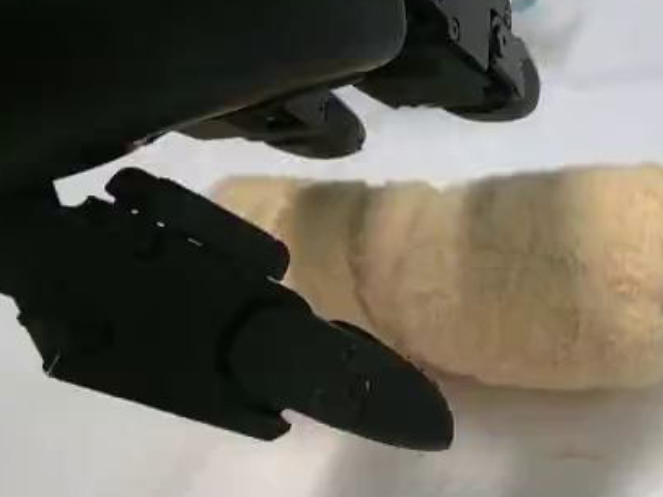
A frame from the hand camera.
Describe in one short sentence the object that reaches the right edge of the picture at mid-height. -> It is a long, rounded tan object that looks like a loaf of bread or a soft roll of fabric.
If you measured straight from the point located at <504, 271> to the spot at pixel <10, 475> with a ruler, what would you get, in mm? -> 224 millimetres
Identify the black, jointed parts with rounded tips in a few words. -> Fingers of a robot hand
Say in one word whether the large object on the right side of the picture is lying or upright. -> Lying
